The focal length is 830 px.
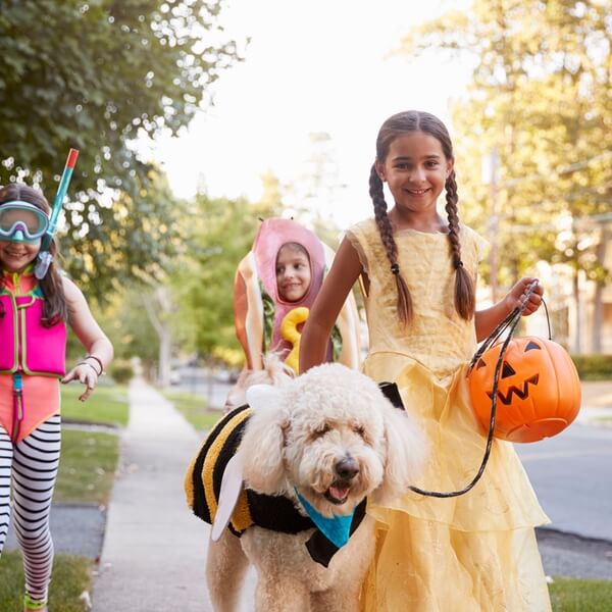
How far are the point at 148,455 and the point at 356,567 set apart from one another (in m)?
10.2

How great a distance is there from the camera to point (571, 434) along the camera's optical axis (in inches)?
655

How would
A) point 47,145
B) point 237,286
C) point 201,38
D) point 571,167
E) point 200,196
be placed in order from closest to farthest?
point 237,286
point 47,145
point 201,38
point 200,196
point 571,167

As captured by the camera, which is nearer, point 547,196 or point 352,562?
point 352,562

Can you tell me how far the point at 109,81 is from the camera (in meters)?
8.80

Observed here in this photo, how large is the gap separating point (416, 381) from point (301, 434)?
22.5 inches

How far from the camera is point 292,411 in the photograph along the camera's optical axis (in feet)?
8.96

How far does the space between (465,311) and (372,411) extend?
643 millimetres

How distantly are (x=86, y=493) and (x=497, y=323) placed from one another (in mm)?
5976

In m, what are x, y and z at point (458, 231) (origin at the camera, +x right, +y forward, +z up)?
(0.59, 3.19, 0.29)

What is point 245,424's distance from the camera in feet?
10.7

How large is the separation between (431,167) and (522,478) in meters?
1.20

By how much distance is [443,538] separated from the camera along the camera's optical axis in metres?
2.90

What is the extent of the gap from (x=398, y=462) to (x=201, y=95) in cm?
801

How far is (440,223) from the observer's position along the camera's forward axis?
3.23 m

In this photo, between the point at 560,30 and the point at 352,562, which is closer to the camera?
the point at 352,562

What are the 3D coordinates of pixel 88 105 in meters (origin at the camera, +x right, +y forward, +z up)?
(-2.35, 8.94, 2.16)

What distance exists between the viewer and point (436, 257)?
10.2 feet

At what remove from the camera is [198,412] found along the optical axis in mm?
24141

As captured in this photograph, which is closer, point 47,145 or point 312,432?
point 312,432

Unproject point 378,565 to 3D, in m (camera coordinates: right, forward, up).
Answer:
(0.26, 2.98, -0.93)

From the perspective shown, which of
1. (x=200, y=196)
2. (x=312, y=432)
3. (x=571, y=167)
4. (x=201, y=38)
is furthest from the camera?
(x=571, y=167)

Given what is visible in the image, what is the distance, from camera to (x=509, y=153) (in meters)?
28.5
